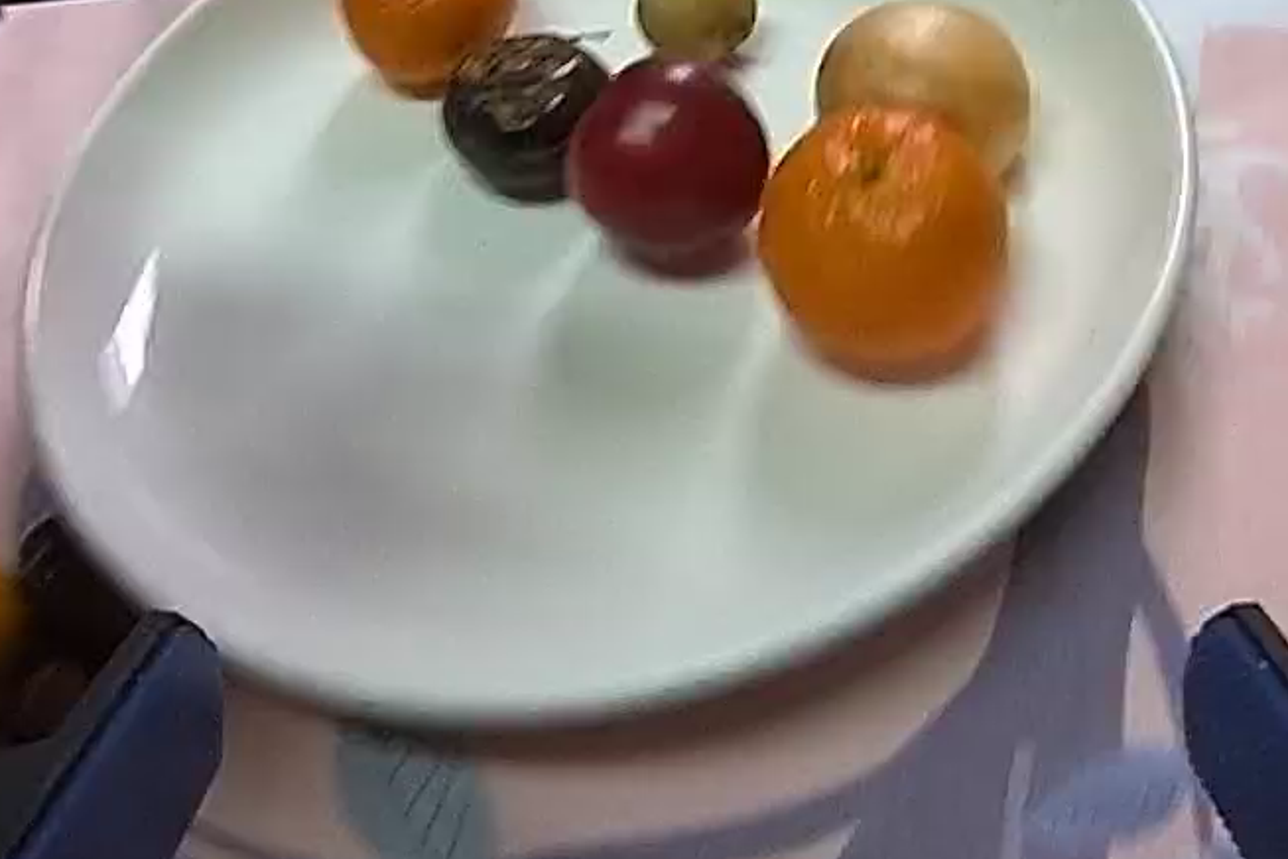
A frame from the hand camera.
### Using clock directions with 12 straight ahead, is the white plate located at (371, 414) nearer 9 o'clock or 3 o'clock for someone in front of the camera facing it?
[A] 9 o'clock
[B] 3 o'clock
B

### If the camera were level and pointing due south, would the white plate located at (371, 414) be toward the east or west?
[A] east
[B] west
A

